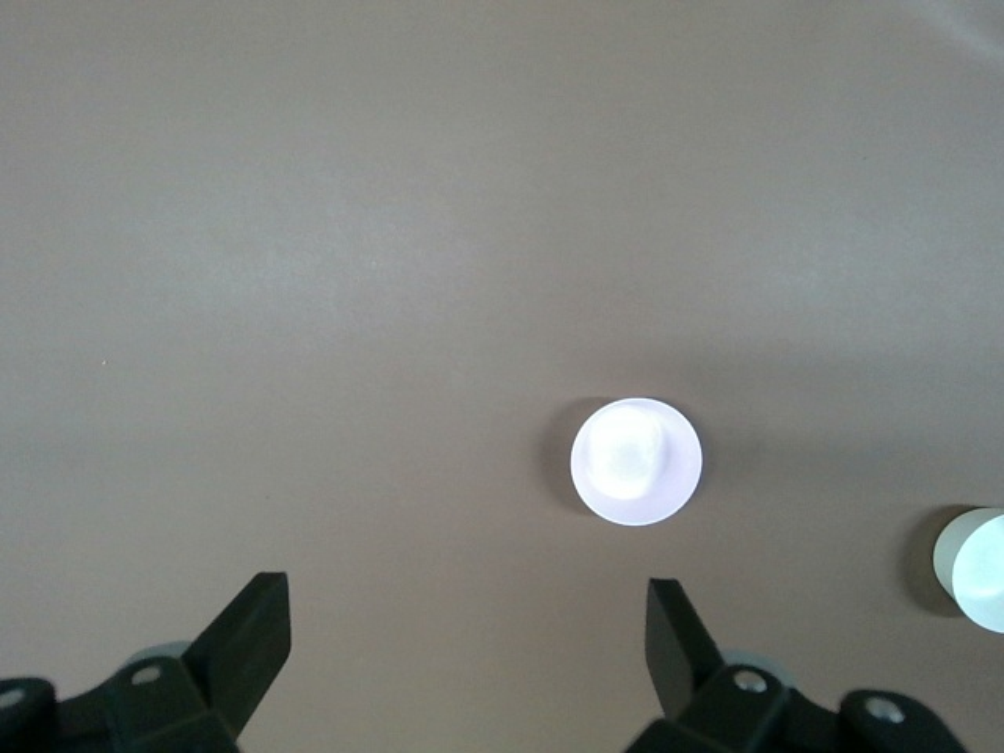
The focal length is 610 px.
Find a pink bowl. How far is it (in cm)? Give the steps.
Position in the image: (636, 457)
Opposite edges: (570, 462), (703, 462)
Span in the image = 703 - 570 = 133 px
True span ≈ 12.4 cm
Distance = focal length * true span / span in the image = 610 * 12.4 / 133 = 56.9 cm
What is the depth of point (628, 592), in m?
0.614
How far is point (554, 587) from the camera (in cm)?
61.4
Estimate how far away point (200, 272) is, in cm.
57.7
